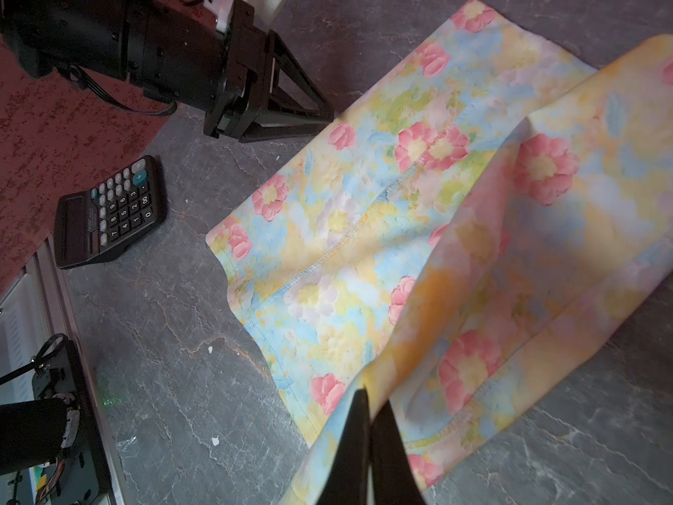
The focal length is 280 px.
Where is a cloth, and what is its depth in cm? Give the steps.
Pixel: (500, 139)
Edge pixels: (359, 99), (588, 357)
Size in the image = √((588 − 359)² + (357 − 99)²) = 345 px
True size ≈ 28.2 cm
Depth = focal length × true size / size in the image = 280 × 28.2 / 345 = 22.9 cm
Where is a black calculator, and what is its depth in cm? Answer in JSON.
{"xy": [105, 218], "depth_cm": 39.2}
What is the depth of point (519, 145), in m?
0.21
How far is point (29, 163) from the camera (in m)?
0.42
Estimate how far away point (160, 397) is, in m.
0.31
